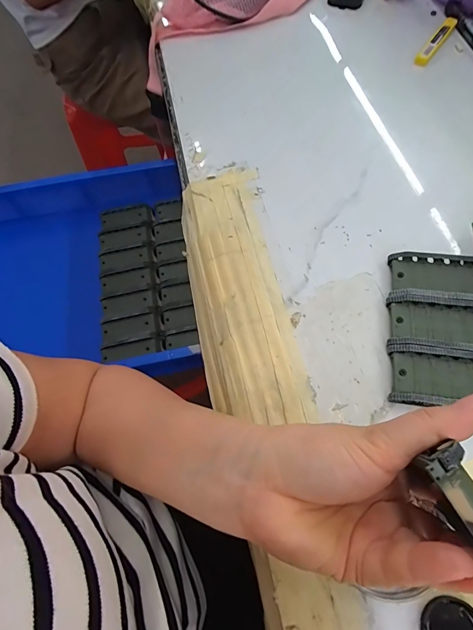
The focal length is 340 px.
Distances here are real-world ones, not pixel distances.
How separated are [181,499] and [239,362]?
107 mm

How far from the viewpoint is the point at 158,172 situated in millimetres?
621

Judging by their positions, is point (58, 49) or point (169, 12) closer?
point (169, 12)

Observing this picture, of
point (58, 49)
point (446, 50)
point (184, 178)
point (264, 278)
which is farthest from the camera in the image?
point (58, 49)

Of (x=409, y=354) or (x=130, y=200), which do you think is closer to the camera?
(x=409, y=354)

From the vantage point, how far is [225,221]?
0.338 meters

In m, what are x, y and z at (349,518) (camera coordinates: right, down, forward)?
(0.057, 0.103, 0.173)

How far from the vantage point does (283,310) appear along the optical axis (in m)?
0.298

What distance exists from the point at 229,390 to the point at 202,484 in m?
0.089

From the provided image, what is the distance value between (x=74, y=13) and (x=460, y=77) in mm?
724

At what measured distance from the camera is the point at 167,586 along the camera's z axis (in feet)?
0.959

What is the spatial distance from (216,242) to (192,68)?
0.322 meters

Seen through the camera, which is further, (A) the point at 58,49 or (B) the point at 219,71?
(A) the point at 58,49

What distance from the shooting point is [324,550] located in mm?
159

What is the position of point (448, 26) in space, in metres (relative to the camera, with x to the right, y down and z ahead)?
(0.290, -0.395, 0.455)

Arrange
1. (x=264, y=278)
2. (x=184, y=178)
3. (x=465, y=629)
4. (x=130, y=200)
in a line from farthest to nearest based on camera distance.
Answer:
1. (x=130, y=200)
2. (x=184, y=178)
3. (x=264, y=278)
4. (x=465, y=629)

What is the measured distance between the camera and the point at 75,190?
618mm

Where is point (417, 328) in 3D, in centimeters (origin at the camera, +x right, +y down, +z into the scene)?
(14.5, 1.1, 27.0)

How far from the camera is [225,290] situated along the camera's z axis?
0.301 m

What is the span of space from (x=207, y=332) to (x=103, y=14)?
2.633ft

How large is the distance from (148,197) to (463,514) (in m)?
0.666

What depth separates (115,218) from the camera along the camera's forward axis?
2.077ft

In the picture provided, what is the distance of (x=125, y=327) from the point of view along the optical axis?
550mm
